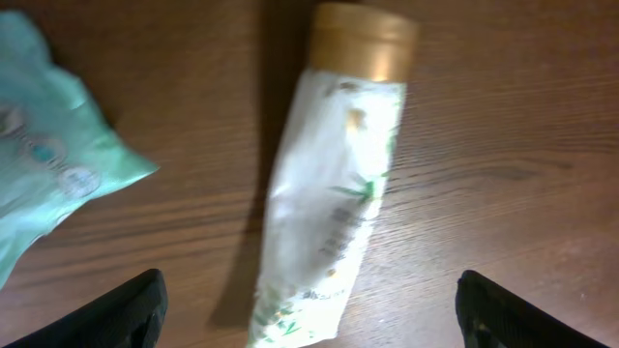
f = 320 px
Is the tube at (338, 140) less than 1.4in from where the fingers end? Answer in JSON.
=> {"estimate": false}
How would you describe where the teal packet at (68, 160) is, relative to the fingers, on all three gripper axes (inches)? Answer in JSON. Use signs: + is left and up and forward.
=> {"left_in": 4.1, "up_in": 0.7, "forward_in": 2.1}
